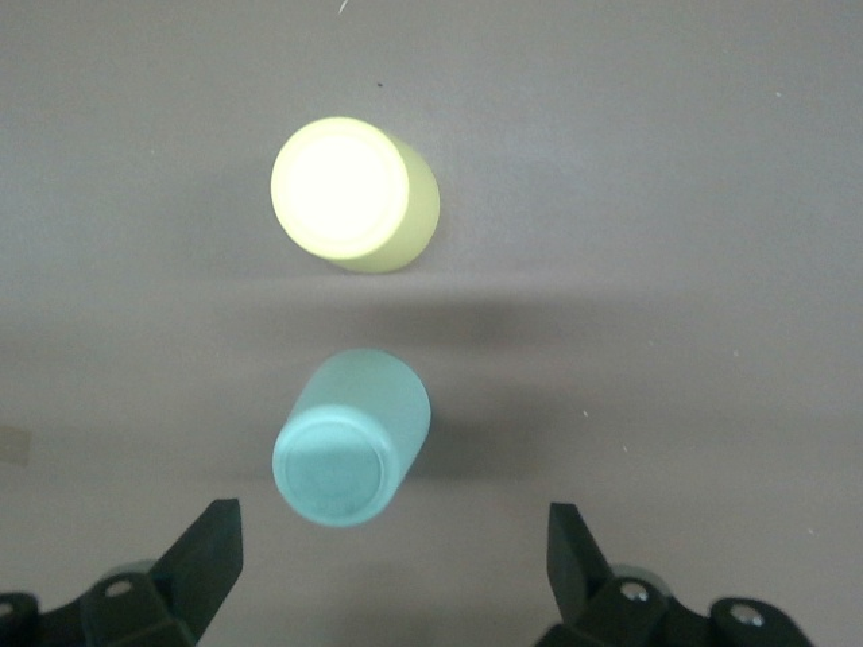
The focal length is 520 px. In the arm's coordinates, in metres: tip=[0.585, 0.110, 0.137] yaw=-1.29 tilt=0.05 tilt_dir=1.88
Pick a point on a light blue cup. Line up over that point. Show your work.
Light blue cup: at (355, 432)
Where the gripper would land: (422, 414)
Gap right in the picture ≈ -0.025 m
Gap up in the picture ≈ 0.008 m, after correcting for the viewing angle (in raw pixels, the point is below the landing spot)
Picture right, in the arm's axes = (cos(yaw), sin(yaw)) = (cos(-1.29), sin(-1.29)) = (0.277, -0.961)
Picture up, in the arm's axes = (-sin(yaw), cos(yaw)) = (0.961, 0.277)
Move = gap right * picture right + gap up * picture up = -0.025 * (0.277, -0.961) + 0.008 * (0.961, 0.277) = (0.001, 0.026) m
New position = tip + move = (0.585, 0.110) + (0.001, 0.026) = (0.586, 0.136) m
Length of the move = sqrt(0.001^2 + 0.026^2) = 0.026 m
Lined up already (within 0.02 m)? 0.026 >= 0.02, so no
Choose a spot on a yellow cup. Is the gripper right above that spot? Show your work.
Yellow cup: at (355, 192)
Where the gripper would land: (422, 414)
Gap right in the picture ≈ -0.021 m
Gap up in the picture ≈ 0.107 m
Picture right, in the arm's axes = (cos(yaw), sin(yaw)) = (cos(-1.29), sin(-1.29)) = (0.277, -0.961)
Picture up, in the arm's axes = (-sin(yaw), cos(yaw)) = (0.961, 0.277)
Move = gap right * picture right + gap up * picture up = -0.021 * (0.277, -0.961) + 0.107 * (0.961, 0.277) = (0.097, 0.050) m
New position = tip + move = (0.585, 0.110) + (0.097, 0.050) = (0.682, 0.160) m
Length of the move = sqrt(0.097^2 + 0.050^2) = 0.109 m
Lined up (within 0.02 m)? 0.109 >= 0.02, so no
